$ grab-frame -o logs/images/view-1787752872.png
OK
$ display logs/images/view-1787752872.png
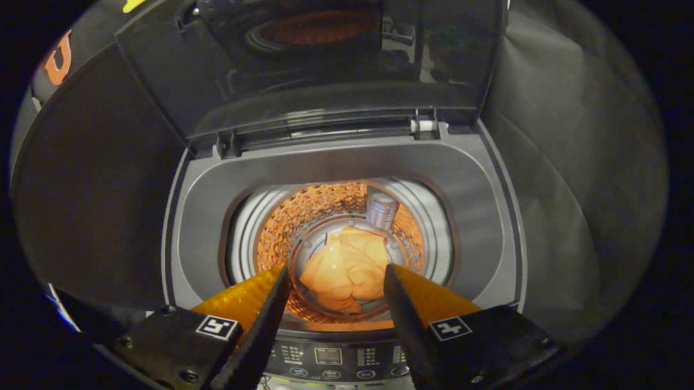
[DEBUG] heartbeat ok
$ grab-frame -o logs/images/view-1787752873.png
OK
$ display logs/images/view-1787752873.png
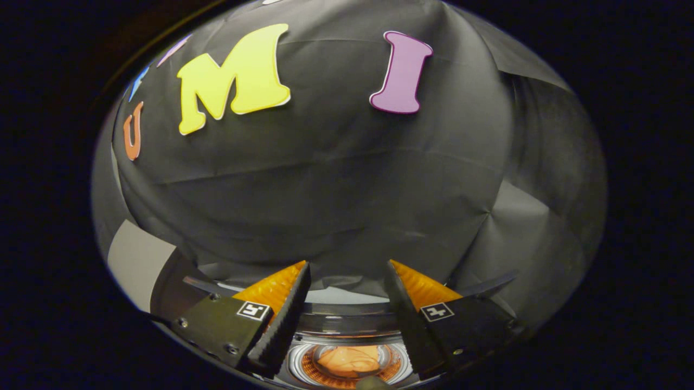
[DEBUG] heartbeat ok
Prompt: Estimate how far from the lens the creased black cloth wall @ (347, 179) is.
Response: 0.475 m

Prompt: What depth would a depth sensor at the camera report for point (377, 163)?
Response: 0.445 m

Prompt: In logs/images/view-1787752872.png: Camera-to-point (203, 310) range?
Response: 0.077 m

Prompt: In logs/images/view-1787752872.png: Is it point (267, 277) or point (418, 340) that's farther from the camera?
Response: point (267, 277)

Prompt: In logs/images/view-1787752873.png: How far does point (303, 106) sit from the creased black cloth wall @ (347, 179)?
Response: 0.245 m

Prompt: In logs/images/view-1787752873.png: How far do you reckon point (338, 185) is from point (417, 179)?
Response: 0.222 m

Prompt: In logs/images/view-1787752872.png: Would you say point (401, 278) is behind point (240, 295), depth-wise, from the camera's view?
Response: yes

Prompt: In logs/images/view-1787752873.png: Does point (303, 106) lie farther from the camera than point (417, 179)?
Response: no

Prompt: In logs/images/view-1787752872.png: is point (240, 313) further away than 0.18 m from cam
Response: no

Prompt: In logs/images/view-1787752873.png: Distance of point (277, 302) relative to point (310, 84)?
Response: 0.407 m

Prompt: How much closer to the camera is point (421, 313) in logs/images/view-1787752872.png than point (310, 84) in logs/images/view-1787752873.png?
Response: 0.198 m

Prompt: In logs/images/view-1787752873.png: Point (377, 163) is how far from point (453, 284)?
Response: 0.641 m

